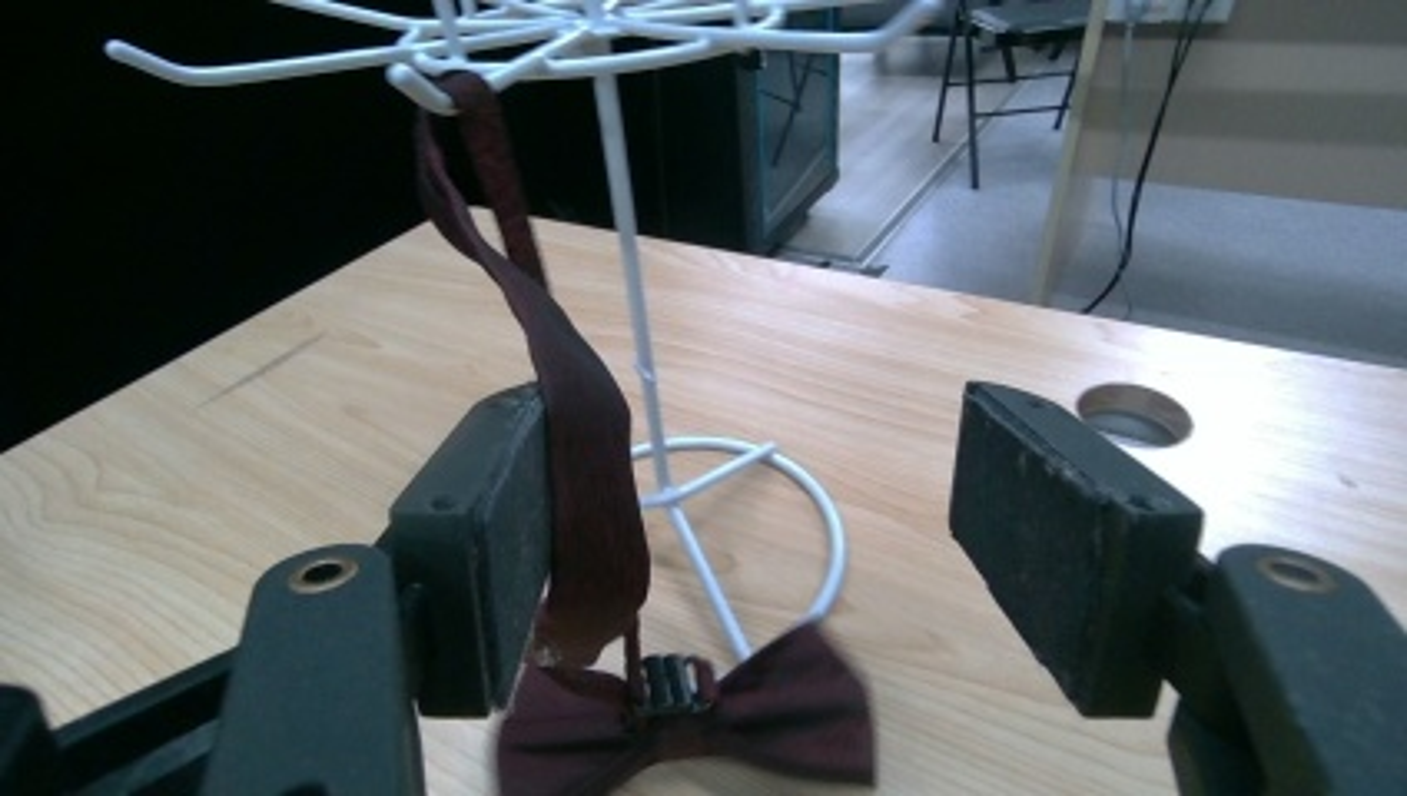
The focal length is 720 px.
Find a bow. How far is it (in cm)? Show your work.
Location: (778, 718)
Opposite edges: (507, 716), (868, 703)
Apparent size = sqrt((868 - 507)^2 + (716 - 703)^2) = 361 px
Real size ≈ 12.3 cm
Depth = focal length * real size / apparent size = 720 * 12.3 / 361 = 24.5 cm
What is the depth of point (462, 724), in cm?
25.3
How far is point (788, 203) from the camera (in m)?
1.955
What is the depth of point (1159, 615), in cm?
7.0
